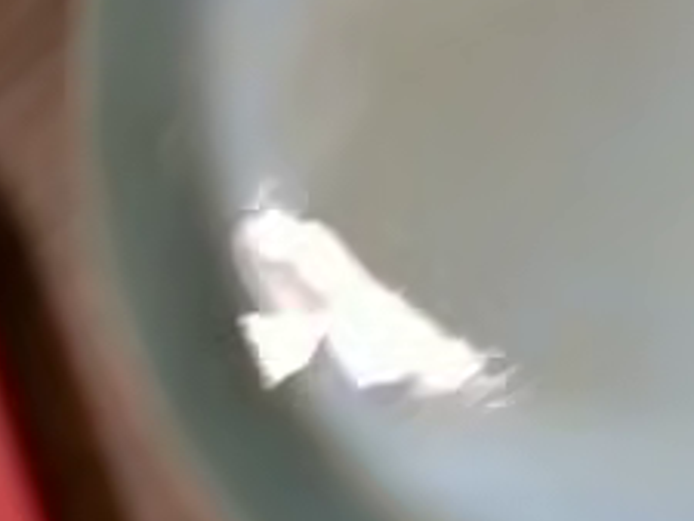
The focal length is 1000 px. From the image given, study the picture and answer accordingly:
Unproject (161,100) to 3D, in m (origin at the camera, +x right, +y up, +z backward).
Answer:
(-0.036, 0.031, -0.192)

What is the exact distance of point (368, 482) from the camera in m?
0.189

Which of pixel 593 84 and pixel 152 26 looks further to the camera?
pixel 152 26

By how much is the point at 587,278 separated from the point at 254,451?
0.222ft

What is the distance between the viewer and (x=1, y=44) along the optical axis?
23.9 cm

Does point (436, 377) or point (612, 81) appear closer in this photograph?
point (612, 81)

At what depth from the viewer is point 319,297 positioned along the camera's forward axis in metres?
0.192

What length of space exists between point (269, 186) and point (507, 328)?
0.170 ft

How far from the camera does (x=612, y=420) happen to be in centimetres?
16.7

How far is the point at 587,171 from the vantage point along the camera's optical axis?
0.163 m

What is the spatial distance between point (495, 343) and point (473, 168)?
0.097ft

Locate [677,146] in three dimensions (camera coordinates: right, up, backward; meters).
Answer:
(0.046, 0.016, -0.155)

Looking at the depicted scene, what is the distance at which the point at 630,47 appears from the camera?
15.6 centimetres

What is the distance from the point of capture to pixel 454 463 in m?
0.183

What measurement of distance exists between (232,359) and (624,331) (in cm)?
7.2

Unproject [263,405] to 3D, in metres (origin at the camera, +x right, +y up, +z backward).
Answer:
(-0.017, -0.028, -0.194)

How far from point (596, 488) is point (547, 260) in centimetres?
3.7

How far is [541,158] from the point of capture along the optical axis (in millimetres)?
166

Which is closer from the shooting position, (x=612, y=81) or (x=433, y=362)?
(x=612, y=81)

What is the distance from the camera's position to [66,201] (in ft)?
0.767

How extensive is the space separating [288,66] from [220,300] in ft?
0.154
